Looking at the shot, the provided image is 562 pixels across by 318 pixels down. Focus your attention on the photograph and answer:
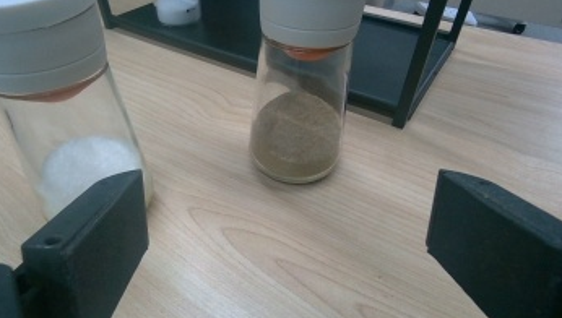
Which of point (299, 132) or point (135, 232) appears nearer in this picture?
point (135, 232)

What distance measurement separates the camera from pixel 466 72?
1.436 feet

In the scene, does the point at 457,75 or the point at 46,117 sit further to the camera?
the point at 457,75

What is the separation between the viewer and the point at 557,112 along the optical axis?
0.38 m

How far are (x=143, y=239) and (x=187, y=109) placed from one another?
0.27m

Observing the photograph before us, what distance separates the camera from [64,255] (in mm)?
58

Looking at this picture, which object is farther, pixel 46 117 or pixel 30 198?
pixel 30 198

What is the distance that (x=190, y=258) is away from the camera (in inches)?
8.64

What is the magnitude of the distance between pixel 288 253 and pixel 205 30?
352mm

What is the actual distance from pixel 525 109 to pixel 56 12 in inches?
16.50

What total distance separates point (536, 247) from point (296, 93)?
0.17 metres

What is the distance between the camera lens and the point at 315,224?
247mm

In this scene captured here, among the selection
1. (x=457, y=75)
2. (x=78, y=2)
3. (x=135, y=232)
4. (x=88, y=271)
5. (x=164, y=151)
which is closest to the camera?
(x=88, y=271)

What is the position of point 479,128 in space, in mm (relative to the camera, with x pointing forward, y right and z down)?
(349, 188, -28)

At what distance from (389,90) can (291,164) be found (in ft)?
0.54

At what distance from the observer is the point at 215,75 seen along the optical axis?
0.40 m

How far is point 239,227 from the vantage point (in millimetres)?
241

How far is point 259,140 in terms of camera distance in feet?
0.86

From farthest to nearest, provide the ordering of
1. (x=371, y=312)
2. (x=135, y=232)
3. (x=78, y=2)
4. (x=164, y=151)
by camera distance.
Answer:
(x=164, y=151)
(x=371, y=312)
(x=78, y=2)
(x=135, y=232)

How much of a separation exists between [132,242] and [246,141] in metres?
0.23

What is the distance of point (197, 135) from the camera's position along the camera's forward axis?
31.6cm

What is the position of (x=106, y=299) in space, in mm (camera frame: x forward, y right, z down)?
(72, -37, 30)

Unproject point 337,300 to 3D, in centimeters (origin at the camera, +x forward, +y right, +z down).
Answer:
(20.6, 3.2, 8.2)
